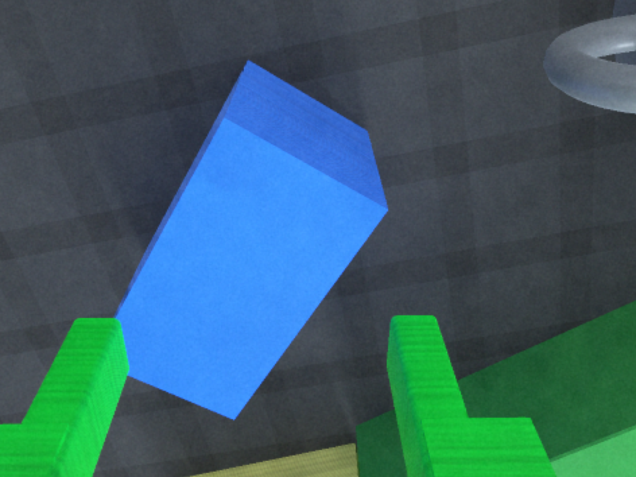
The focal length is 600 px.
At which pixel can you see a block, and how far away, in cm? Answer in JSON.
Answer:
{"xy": [249, 243], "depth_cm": 15.8}

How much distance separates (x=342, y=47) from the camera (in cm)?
19.5

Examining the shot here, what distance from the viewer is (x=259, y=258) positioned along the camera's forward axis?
16.0 centimetres

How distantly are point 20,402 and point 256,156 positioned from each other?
19.4cm

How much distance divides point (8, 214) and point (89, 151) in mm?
43

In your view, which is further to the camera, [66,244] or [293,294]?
[66,244]

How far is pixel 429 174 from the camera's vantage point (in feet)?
0.712

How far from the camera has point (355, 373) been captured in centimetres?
26.2

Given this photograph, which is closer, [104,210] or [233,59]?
[233,59]

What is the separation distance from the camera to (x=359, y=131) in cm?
20.2

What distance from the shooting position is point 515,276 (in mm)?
239

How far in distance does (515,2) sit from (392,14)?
0.039 m

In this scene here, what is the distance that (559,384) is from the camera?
0.761 ft

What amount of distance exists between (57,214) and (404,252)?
0.435ft

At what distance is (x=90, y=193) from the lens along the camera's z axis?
0.219 m

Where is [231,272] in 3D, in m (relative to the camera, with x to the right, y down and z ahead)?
(-0.024, 0.009, 0.162)

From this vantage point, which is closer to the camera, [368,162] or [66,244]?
[368,162]

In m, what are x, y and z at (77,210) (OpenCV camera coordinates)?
(-0.090, -0.010, 0.222)
